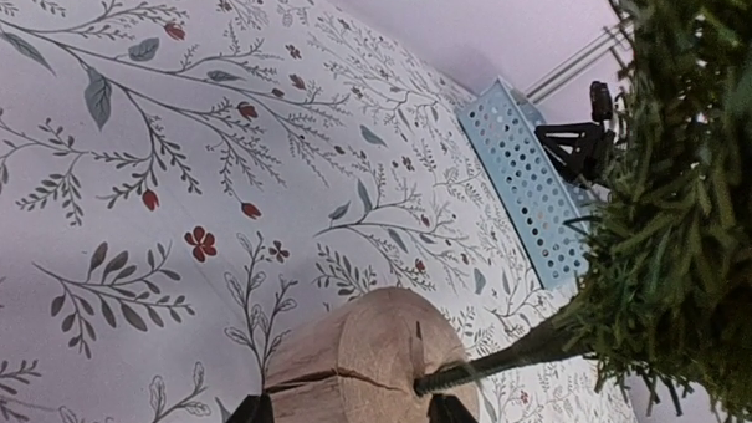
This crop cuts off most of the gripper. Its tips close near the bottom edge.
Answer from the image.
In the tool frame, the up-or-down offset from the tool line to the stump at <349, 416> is 39mm down.
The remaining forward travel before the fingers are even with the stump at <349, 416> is 27mm.
